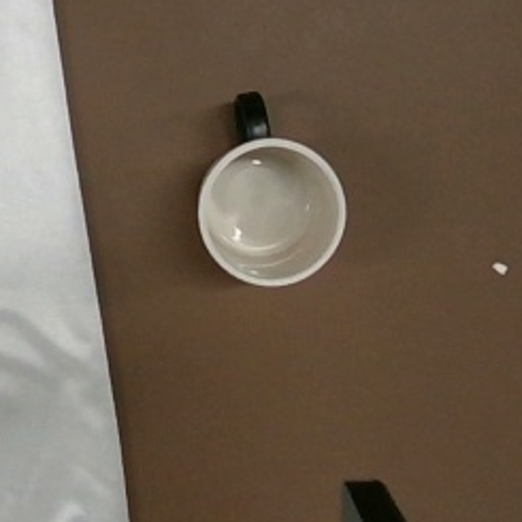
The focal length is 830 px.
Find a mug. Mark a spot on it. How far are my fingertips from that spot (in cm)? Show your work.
Where the fingertips would meet: at (102, 497), depth ≈ 16.4 cm
Mug: at (271, 199), depth ≈ 60.9 cm
Forward = object depth − fingertip depth = 60.9 − 16.4 = 44.5 cm
Right of the fingertips ≈ 9.6 cm
Down from the fingertips ≈ -5.8 cm
Straight-line distance = √(forward² + right² + down²) = √(44.5² + 9.6² + (-5.8)²) = 45.9 cm
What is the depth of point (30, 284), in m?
0.618
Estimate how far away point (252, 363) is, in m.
0.623
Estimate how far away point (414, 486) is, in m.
0.628
